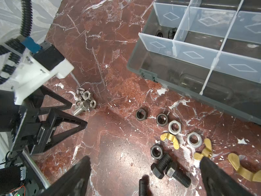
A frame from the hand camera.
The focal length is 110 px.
Prompt: Robot, how far forward along the tool axis is the dark grey plastic organiser case at (229,95) from your fingertips?
Response: 113 mm.

Prompt: The dark grey plastic organiser case at (229,95) sits on which side of the fingers, left or right?
Response: Right.

